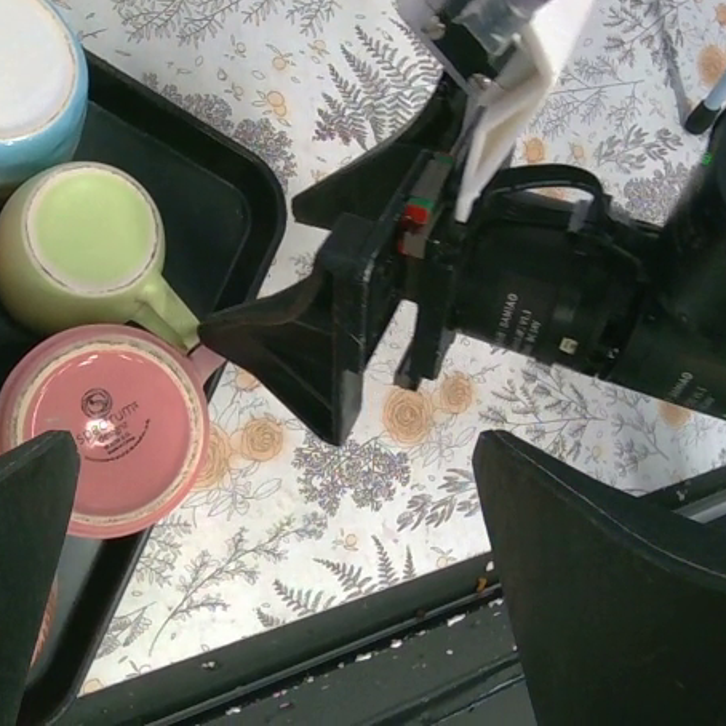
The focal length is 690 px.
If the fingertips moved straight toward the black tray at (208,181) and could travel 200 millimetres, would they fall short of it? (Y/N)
Y
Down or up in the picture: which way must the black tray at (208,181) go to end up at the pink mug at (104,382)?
Down
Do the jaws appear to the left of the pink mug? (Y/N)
N
